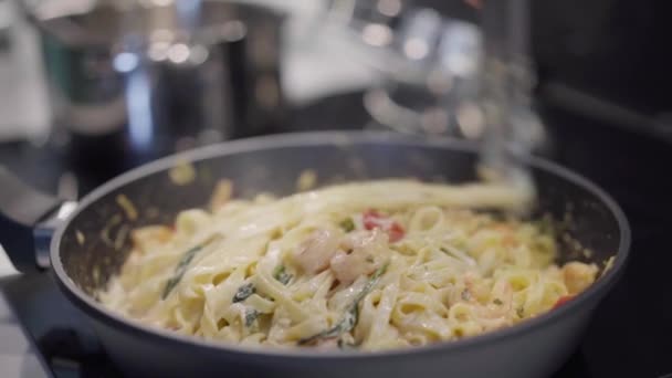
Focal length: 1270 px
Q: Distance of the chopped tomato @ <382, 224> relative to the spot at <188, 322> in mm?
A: About 116 mm, straight-line.
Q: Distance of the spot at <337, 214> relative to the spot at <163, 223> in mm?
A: About 111 mm, straight-line.
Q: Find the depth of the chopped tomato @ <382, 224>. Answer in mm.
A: It's 651 mm away.
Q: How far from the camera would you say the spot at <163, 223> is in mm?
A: It's roughly 722 mm from the lens.
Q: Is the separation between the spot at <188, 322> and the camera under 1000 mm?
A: Yes.
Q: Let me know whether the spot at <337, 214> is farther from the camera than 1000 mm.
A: No.
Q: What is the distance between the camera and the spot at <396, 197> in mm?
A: Roughly 694 mm.
